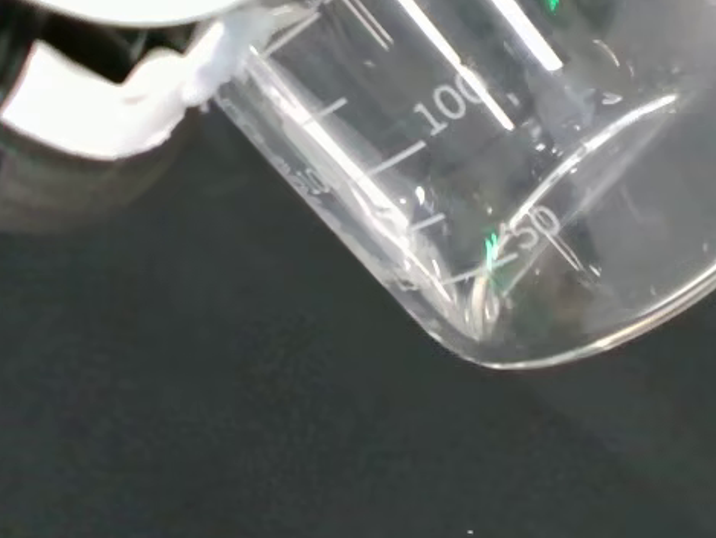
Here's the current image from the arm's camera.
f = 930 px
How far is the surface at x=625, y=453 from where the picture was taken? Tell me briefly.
Relative to the camera, the surface at x=625, y=453 sits at a depth of 11.2 in.
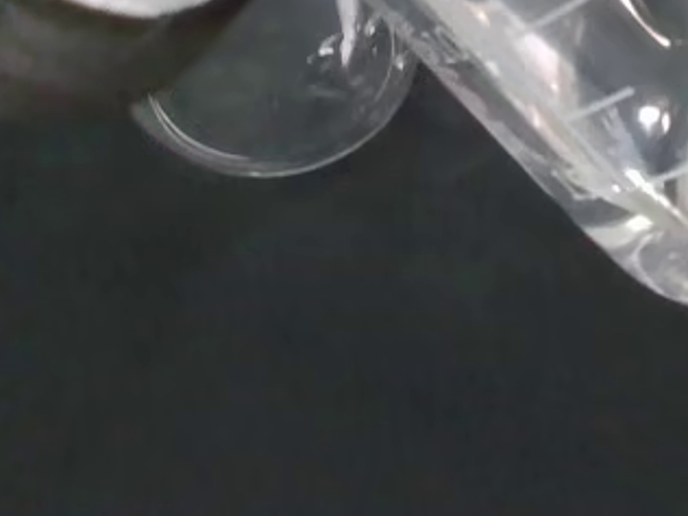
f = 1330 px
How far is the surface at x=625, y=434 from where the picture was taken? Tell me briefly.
Relative to the camera, the surface at x=625, y=434 sits at a depth of 9.7 in.
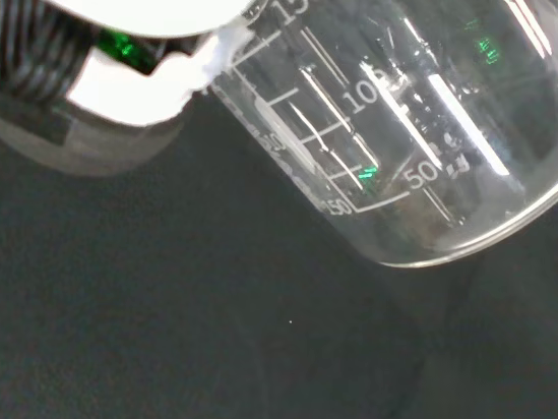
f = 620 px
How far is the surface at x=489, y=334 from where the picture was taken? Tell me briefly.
Relative to the camera, the surface at x=489, y=334 sits at a depth of 14.1 in.
